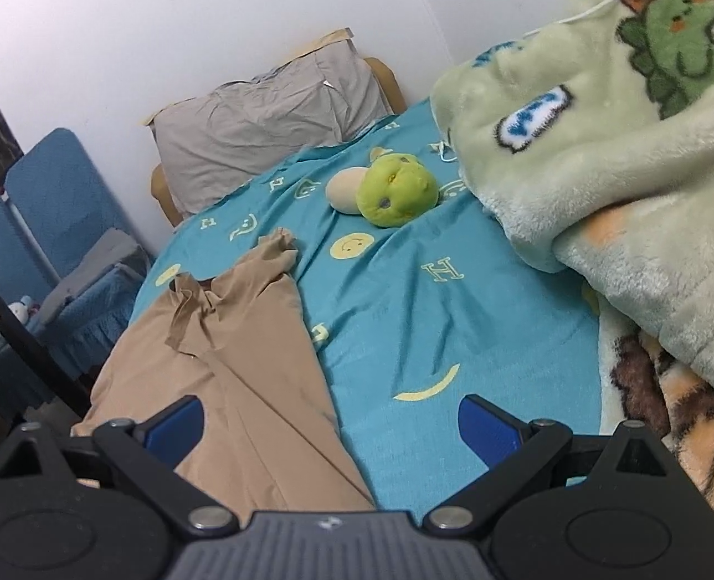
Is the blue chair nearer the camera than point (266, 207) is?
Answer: No
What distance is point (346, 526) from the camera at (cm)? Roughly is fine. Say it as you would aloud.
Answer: Five centimetres
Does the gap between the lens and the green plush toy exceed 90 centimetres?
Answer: No
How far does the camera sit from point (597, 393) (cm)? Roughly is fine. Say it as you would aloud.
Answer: Twenty-six centimetres
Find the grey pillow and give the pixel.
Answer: (265, 119)
